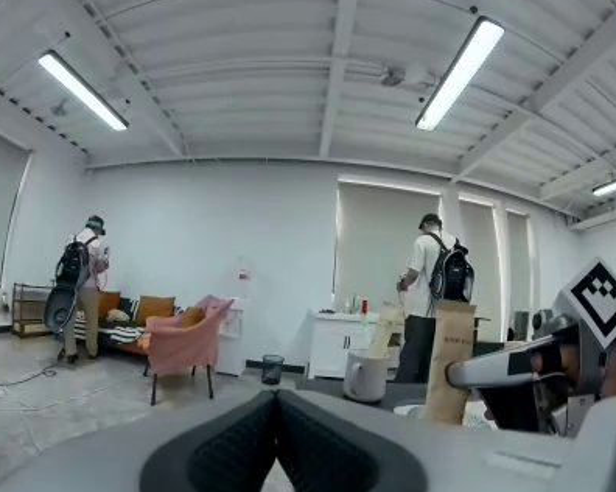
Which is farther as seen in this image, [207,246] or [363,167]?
[363,167]

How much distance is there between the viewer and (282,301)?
9.353 feet

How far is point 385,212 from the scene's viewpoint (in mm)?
3283

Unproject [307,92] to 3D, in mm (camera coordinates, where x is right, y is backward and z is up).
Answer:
(22, -2251, 1575)

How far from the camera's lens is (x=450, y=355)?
19.6cm

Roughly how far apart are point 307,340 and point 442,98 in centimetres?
285.4

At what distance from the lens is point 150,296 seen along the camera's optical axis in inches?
102.37

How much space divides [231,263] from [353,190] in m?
1.960

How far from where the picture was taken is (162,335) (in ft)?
4.884

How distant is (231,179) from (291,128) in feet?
3.507

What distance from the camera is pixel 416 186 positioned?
11.085ft

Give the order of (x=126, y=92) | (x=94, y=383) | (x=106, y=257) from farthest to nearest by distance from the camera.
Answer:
(x=106, y=257) > (x=126, y=92) > (x=94, y=383)

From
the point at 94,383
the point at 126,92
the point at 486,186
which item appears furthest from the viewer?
the point at 486,186

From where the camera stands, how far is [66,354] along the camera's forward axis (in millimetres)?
1517

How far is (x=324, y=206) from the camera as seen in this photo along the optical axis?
317.8cm

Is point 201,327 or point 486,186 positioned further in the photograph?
point 486,186

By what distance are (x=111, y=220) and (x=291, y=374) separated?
348.4 centimetres

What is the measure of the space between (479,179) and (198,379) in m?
4.556

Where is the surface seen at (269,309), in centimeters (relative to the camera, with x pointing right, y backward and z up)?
(-46.9, -281.5, -78.3)

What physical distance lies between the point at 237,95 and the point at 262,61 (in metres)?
0.535

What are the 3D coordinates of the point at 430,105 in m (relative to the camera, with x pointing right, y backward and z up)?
(1.077, -1.862, 1.246)

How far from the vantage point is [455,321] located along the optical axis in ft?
0.689

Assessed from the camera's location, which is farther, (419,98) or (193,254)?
(193,254)
